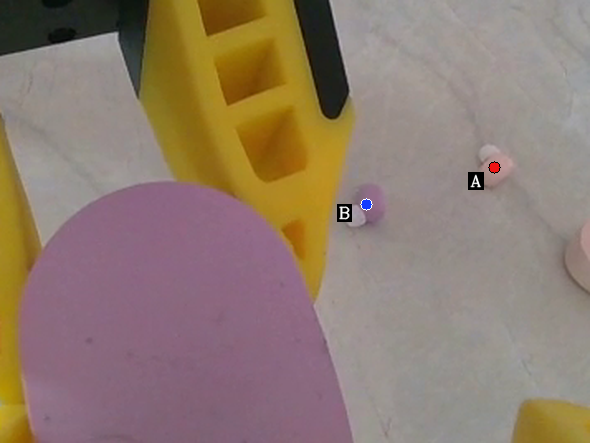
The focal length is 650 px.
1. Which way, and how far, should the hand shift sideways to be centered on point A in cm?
Right 12.4 centimeters
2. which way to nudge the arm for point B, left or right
Right
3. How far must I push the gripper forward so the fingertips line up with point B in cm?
About 24.8 centimeters
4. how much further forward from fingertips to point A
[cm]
About 27.1 centimeters
